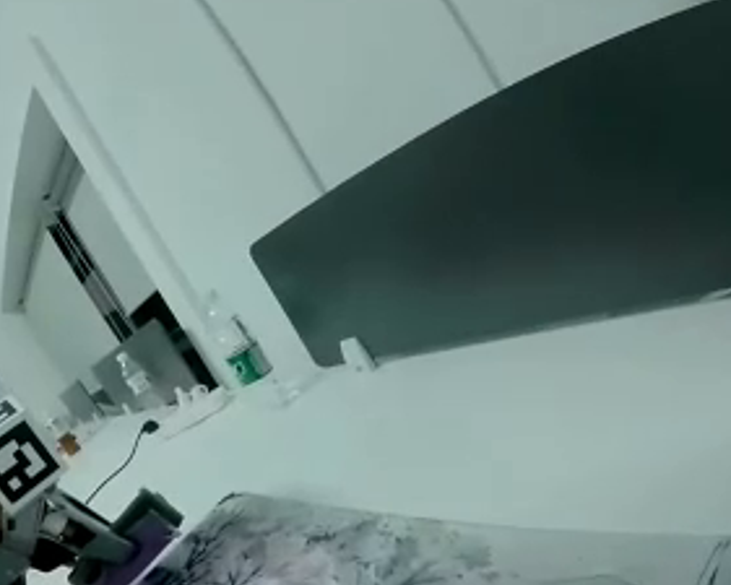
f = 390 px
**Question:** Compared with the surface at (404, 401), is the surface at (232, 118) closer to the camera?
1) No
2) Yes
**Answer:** 1)

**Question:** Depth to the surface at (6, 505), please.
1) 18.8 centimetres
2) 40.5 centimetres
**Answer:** 1)

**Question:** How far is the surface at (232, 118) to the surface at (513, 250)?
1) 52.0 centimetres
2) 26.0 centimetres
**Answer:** 1)

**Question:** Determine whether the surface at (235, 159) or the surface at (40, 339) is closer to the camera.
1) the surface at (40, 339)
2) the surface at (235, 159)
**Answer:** 2)

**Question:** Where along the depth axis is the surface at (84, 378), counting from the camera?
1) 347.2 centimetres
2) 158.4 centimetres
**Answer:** 2)

